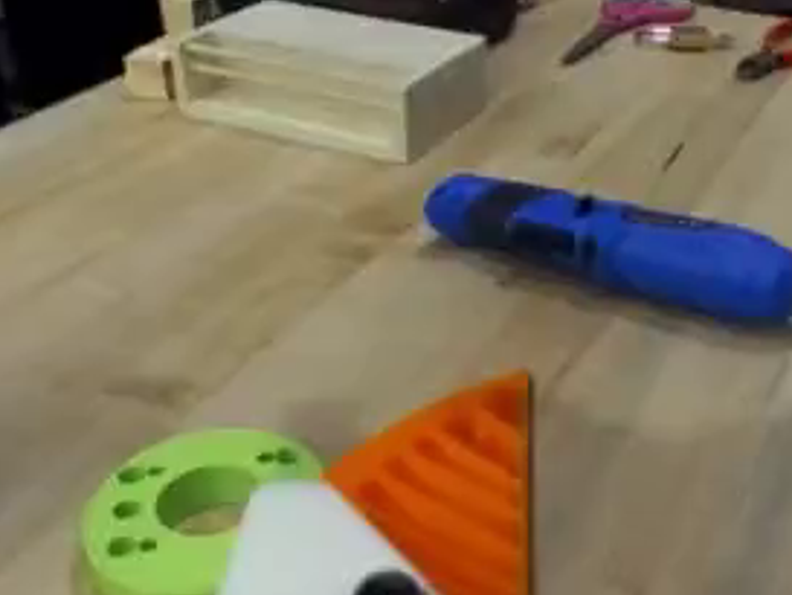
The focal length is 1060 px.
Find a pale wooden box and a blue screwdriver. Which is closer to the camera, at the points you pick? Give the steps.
Pale wooden box: at (349, 82), depth ~ 68.5 cm
Blue screwdriver: at (712, 268), depth ~ 50.4 cm
Comparison: 50.4 < 68.5
Closer: blue screwdriver
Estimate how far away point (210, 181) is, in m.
0.651
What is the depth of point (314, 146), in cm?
69.6
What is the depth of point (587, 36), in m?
0.888
